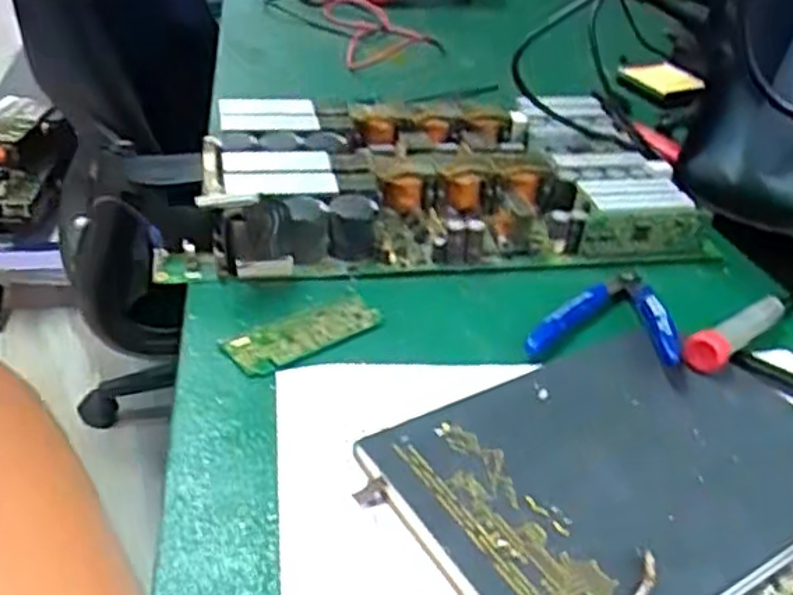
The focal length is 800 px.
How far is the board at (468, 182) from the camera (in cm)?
56.1
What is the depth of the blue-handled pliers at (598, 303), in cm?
45.6
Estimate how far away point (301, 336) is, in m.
0.432
